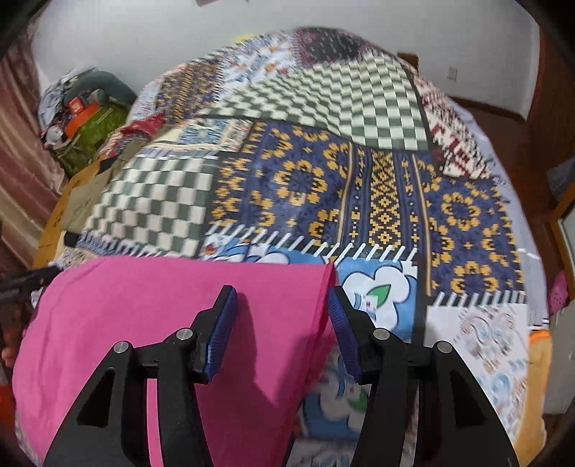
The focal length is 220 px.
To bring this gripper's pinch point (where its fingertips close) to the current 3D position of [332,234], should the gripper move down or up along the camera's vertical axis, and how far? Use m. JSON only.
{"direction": "up", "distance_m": 0.040}

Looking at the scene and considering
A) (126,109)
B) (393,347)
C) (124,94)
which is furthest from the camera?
(126,109)

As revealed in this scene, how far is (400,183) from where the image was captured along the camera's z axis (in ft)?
0.599

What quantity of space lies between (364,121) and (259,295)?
0.720ft

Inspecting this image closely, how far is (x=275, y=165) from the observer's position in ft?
0.599

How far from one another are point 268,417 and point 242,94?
1.001 ft

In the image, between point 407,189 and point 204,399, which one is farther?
point 407,189

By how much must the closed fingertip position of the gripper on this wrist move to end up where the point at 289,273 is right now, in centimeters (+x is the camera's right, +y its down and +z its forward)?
(0.4, -1.4, 1.0)

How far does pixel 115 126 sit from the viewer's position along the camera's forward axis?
3.545 feet

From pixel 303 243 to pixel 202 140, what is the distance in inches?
5.62

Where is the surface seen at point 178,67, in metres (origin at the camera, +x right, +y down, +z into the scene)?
(-0.316, -0.523, 0.475)

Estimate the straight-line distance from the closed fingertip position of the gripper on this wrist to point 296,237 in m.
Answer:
0.057

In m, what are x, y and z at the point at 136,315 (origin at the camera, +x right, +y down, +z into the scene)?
(-0.101, 0.054, 0.124)

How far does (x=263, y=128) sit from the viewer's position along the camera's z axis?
0.201m

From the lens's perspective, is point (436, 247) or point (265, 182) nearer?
point (436, 247)

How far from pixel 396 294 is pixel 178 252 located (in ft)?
0.598

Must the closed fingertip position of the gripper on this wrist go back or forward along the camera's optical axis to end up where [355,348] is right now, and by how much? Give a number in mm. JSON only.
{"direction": "back", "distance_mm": 58}

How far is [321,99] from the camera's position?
24.3cm

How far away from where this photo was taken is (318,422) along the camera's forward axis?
9.5 centimetres

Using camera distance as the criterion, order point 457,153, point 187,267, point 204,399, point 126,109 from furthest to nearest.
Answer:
point 126,109
point 457,153
point 187,267
point 204,399

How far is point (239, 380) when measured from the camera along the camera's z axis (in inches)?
3.69

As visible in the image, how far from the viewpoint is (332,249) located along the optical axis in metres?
0.170

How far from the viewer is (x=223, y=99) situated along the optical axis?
0.228 m

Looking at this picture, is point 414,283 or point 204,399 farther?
point 414,283

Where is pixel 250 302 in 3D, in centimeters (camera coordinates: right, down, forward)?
(-1.8, 3.8, 12.7)

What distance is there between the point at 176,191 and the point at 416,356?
0.686 ft

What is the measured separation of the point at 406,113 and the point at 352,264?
0.193m
